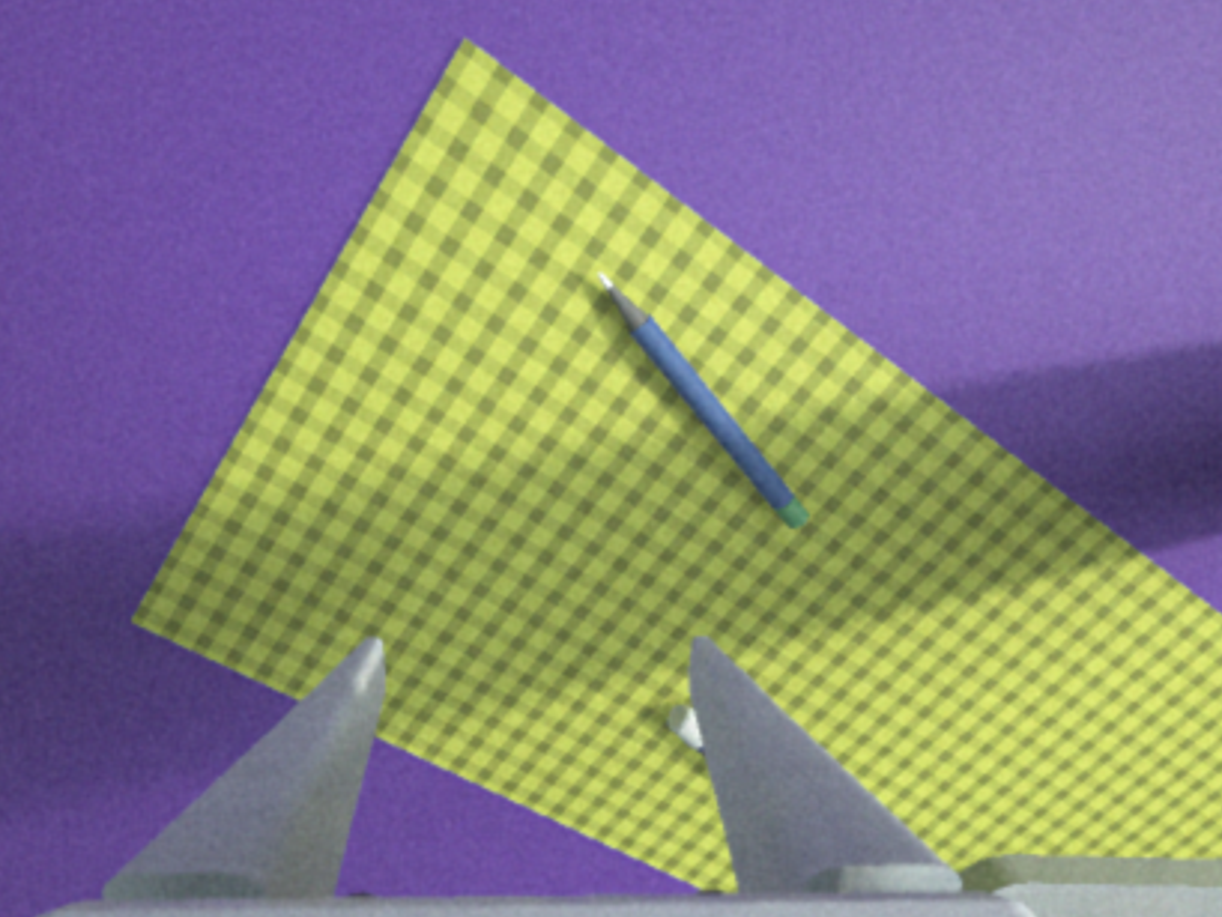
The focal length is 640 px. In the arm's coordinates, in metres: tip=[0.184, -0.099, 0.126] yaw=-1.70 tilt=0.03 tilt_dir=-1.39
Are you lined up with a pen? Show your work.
Pen: at (706, 407)
Where the gripper would land: (531, 474)
Error right in the picture ~ 0.051 m
Error up in the picture ~ 0.024 m
Picture right, in the arm's axes = (cos(yaw), sin(yaw)) = (cos(-1.70), sin(-1.70)) = (-0.129, -0.992)
Picture up, in the arm's axes = (-sin(yaw), cos(yaw)) = (0.992, -0.129)
Move = error right * picture right + error up * picture up = 0.051 * (-0.129, -0.992) + 0.024 * (0.992, -0.129) = (0.017, -0.054) m
Goal = tip + move = (0.184, -0.099) + (0.017, -0.054) = (0.201, -0.153) m
Length of the move = sqrt(0.017**2 + (-0.054)**2) = 0.057 m
Lined up (within 0.02 m)? 0.057 >= 0.02, so no
